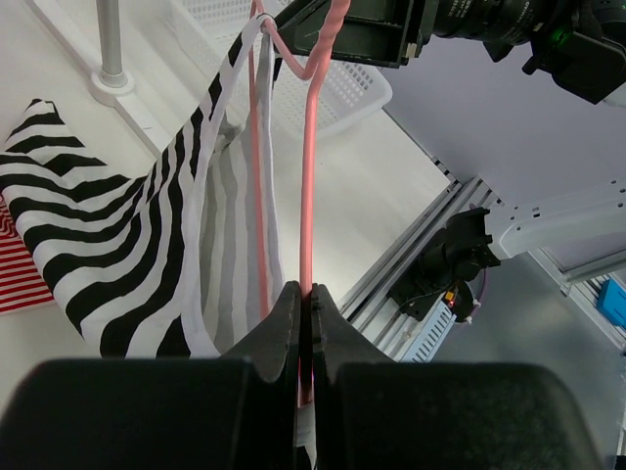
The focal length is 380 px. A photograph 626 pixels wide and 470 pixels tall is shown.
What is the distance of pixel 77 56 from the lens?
54.7cm

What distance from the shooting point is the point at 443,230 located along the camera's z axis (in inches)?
26.81

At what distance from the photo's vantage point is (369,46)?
249 millimetres

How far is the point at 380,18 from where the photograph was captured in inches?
9.50

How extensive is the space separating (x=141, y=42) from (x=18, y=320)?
46.8 cm

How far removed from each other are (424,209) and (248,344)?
69.2 cm

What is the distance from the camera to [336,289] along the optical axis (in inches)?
22.67

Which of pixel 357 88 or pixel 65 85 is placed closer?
pixel 65 85

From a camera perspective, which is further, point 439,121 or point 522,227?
point 439,121

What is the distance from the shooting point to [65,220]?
42.2cm

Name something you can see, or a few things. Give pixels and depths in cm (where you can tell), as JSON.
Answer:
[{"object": "pink hanger", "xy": [309, 176]}, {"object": "rack post", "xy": [111, 83], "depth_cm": 53.1}, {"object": "white basket", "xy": [342, 93], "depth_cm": 72.5}]

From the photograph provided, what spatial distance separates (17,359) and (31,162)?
224 millimetres

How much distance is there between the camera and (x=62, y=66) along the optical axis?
1.784ft

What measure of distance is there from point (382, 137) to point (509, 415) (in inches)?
30.81

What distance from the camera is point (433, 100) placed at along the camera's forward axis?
0.813 metres

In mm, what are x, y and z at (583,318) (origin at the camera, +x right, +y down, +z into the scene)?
(560, 167, 784)

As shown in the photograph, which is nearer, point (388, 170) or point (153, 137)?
point (153, 137)

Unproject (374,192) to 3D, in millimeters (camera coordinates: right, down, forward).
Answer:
(109, -84, 696)
